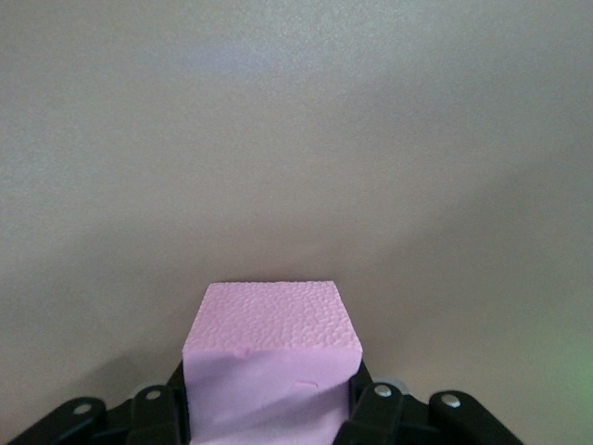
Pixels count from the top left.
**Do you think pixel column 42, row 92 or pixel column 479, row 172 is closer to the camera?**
Pixel column 42, row 92.

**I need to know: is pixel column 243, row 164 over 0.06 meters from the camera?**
Yes.

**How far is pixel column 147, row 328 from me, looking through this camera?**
0.167 meters.

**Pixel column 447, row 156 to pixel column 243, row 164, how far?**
0.094 meters.

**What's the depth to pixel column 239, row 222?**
0.161 meters.

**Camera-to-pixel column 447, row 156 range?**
0.165 meters.

